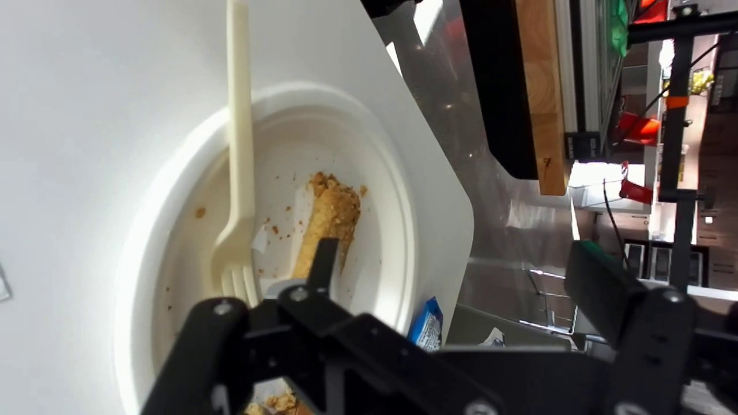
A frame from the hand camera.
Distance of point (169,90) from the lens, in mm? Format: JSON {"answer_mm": 180}
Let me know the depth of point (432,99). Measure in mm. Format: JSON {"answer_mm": 2041}
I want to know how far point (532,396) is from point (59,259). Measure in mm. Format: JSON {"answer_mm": 159}
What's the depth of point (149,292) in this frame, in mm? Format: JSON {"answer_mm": 170}
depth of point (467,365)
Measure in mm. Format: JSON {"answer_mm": 90}
